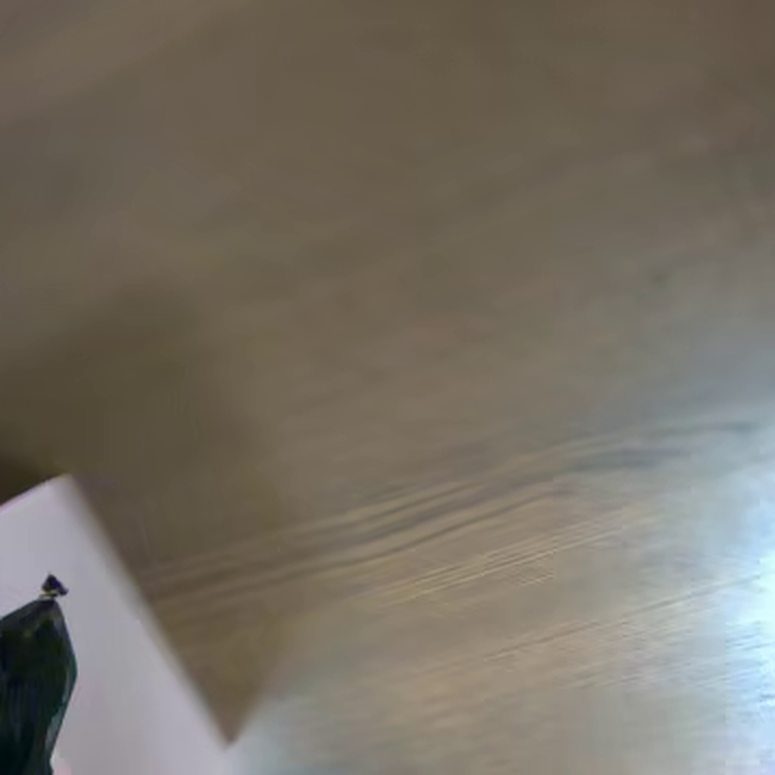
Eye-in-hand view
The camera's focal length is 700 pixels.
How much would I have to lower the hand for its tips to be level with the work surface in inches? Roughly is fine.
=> 10 inches.
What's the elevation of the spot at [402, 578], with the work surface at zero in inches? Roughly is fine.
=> 0 inches.
